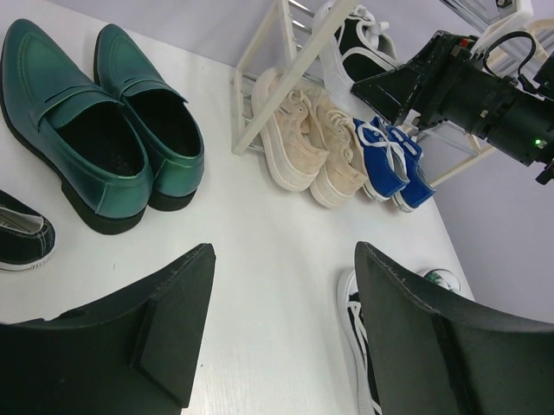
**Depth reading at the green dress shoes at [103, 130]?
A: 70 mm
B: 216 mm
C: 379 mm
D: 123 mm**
C

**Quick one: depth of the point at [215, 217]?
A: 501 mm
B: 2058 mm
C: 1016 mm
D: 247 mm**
A

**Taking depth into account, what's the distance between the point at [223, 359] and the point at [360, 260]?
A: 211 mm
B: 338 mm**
B

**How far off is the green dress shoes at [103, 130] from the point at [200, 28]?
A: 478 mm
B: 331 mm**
B

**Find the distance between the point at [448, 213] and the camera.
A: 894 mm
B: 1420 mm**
A

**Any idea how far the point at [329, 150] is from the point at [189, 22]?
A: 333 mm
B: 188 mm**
A

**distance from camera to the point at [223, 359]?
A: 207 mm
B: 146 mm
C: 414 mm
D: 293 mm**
C

